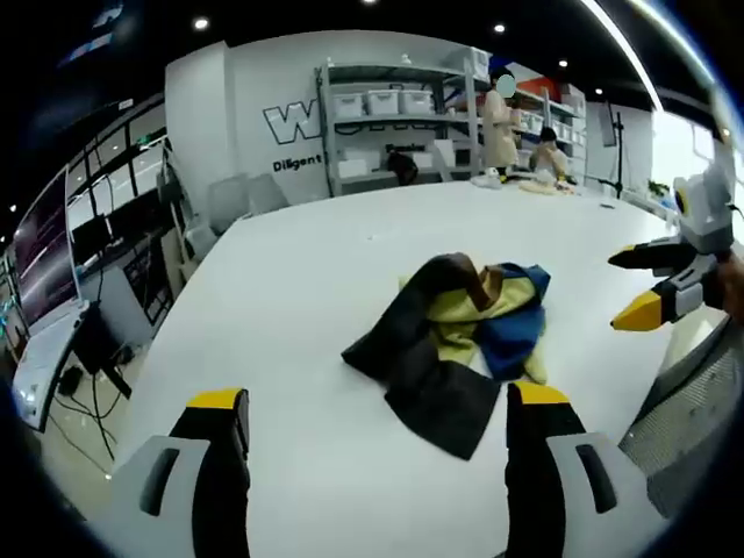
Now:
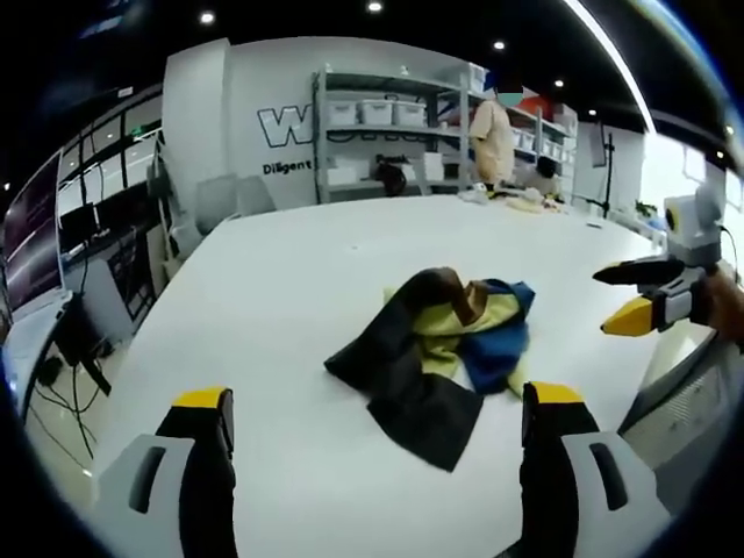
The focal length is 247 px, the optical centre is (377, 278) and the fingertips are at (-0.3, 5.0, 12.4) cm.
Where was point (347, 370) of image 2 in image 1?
[364, 360]
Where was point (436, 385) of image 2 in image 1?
[452, 372]
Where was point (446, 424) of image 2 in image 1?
[463, 412]
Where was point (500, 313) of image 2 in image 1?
[516, 297]
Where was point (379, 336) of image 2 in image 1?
[394, 325]
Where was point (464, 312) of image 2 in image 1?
[479, 297]
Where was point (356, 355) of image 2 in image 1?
[373, 344]
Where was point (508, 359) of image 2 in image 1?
[525, 344]
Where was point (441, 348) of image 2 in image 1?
[457, 334]
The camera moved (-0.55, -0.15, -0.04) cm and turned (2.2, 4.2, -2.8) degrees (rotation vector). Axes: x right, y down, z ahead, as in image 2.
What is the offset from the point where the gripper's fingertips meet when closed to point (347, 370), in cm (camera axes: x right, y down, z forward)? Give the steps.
Same point in image 1: (364, 360)
Lens distortion: small
Corrected for the turn = (364, 360) rotated by (-2.2, -4.2, 2.8) degrees = (341, 370)
Shift in x = 341 - 347 = -6 px, too small to triangulate
Estimated depth ≈ 23.9 cm
Right of the camera ≈ -3.1 cm
Down from the camera ≈ 9.3 cm
From the fingertips = (right, down, depth) - fingertips = (-3.1, 9.3, 23.9) - (-0.3, 5.0, 12.4) = (-2.8, 4.3, 11.5) cm
Between the fingers? no
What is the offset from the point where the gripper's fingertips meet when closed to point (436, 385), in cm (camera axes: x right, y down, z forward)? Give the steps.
Same point in image 1: (452, 372)
Lens distortion: small
Corrected for the turn = (452, 372) rotated by (-2.2, -4.2, 2.8) degrees = (429, 384)
Shift in x = 429 - 436 = -7 px, too small to triangulate
Estimated depth ≈ 21.8 cm
Right of the camera ≈ 5.7 cm
Down from the camera ≈ 10.3 cm
From the fingertips = (right, down, depth) - fingertips = (5.7, 10.3, 21.8) - (-0.3, 5.0, 12.4) = (6.0, 5.3, 9.4) cm
Between the fingers? no
